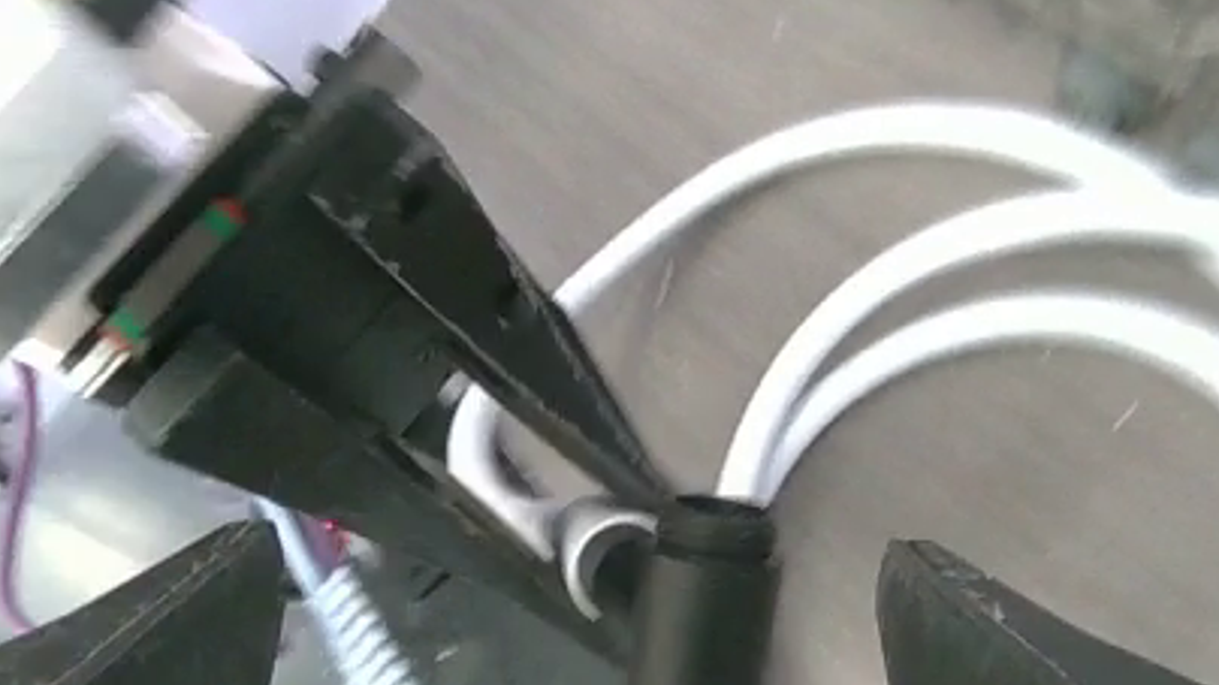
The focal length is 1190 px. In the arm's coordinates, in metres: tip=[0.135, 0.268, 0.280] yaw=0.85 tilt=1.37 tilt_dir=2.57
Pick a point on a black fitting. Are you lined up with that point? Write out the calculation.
Black fitting: pixel (701, 632)
Going straight down, the gripper lands at: (749, 643)
Error right in the image ≈ -0.007 m
Error up in the image ≈ 0.002 m
Image right, in the arm's axes = (cos(yaw), sin(yaw)) = (cos(0.85), sin(0.85)) = (0.660, 0.751)
Image up, in the arm's axes = (-sin(yaw), cos(yaw)) = (-0.751, 0.660)
Move = error right * image right + error up * image up = -0.007 * (0.660, 0.751) + 0.002 * (-0.751, 0.660) = (-0.006, -0.004) m
Target = tip + move = (0.135, 0.268) + (-0.006, -0.004) = (0.129, 0.264) m
Distance to move = sqrt((-0.006)^2 + (-0.004)^2) = 0.007 m
Lined up (within 0.02 m)? 0.007 < 0.02, so yes
